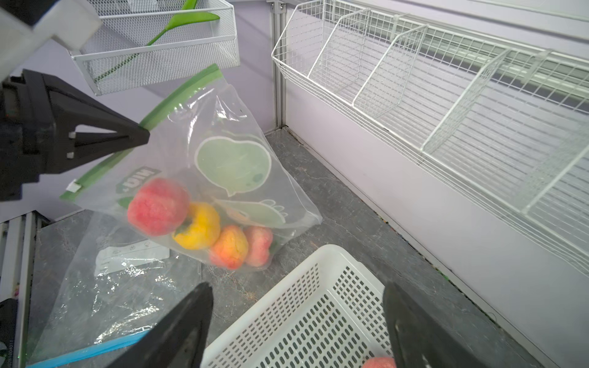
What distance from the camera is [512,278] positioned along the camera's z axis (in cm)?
37.4

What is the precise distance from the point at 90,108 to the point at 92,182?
3.04 inches

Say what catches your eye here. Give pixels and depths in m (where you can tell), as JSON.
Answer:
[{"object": "yellow pepper", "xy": [198, 226], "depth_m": 0.298}, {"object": "peach", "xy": [157, 207], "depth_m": 0.254}, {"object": "zip-top bag", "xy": [235, 166]}]

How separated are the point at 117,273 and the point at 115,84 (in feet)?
1.146

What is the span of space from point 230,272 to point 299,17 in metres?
0.621

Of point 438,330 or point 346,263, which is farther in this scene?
point 346,263

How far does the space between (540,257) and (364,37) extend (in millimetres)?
474

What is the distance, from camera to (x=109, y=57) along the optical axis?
1.073ft

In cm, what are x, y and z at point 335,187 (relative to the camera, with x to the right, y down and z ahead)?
(11.7, 2.5, 61.3)

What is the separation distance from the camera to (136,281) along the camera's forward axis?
0.422 metres

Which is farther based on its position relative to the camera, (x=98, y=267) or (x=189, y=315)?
(x=98, y=267)

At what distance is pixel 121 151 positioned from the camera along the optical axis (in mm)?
208

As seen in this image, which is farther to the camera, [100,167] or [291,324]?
[291,324]

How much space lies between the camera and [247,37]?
0.587 metres

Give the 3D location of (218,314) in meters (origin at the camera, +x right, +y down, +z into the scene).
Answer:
(-0.147, 0.241, 0.393)

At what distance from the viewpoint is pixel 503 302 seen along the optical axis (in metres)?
0.398

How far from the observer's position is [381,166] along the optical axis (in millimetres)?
524

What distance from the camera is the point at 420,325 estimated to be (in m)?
0.067
